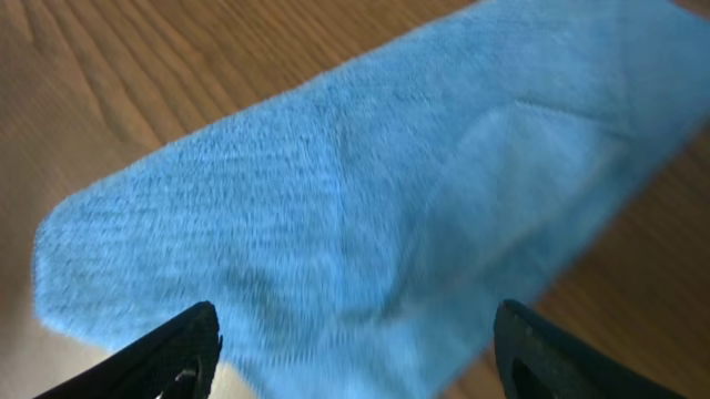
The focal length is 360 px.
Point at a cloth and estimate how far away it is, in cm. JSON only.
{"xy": [391, 200], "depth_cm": 19.2}
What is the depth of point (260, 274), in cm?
19.2
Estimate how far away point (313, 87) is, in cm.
20.5
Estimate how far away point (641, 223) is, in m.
0.182
